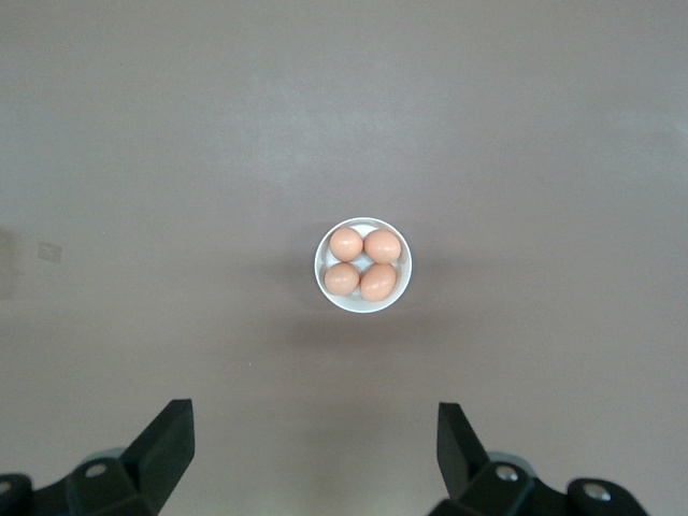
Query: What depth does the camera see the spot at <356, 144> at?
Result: 537 mm.
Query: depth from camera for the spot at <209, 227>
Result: 550 mm.
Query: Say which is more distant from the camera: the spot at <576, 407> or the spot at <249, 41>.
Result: The spot at <576, 407>.
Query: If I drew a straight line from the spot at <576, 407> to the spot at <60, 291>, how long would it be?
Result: 751 mm.
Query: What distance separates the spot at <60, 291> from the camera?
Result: 559 mm.
